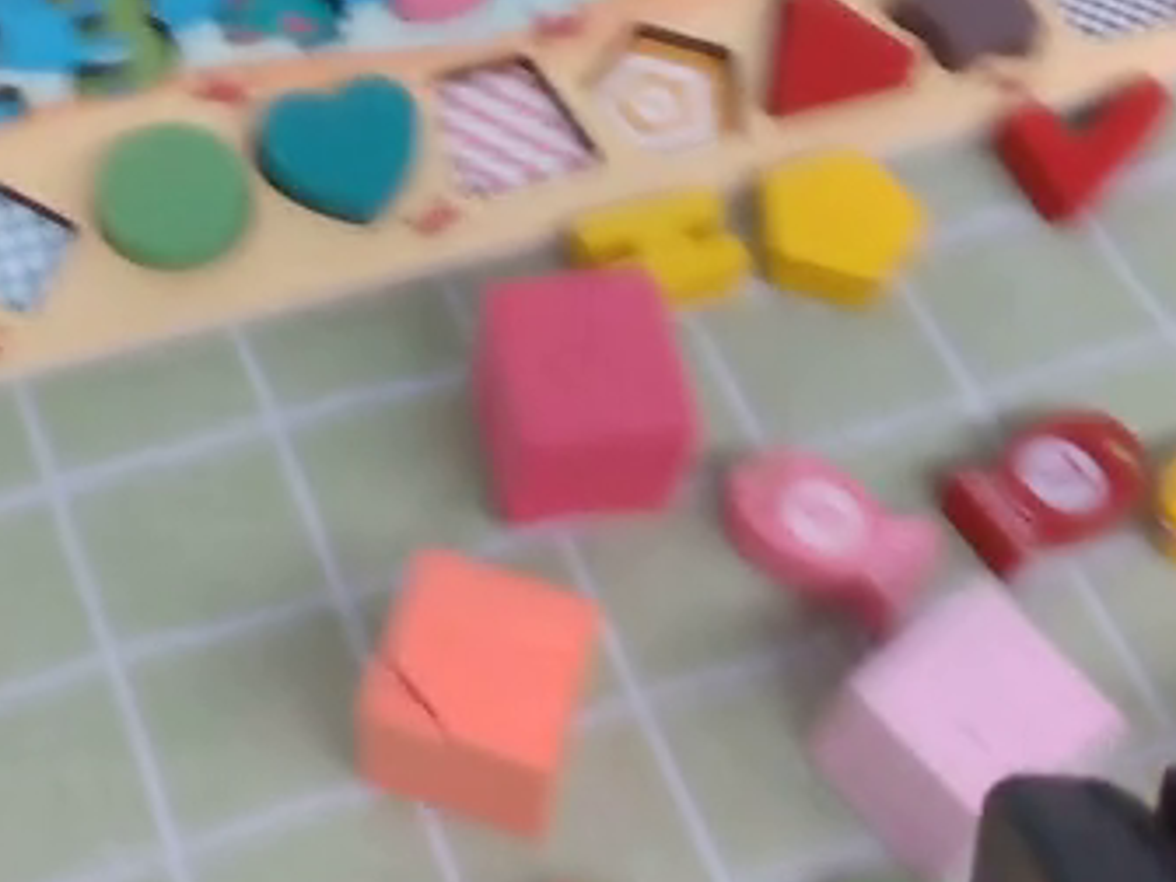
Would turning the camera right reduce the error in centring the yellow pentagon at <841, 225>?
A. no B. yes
B
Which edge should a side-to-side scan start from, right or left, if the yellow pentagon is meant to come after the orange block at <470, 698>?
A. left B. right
A
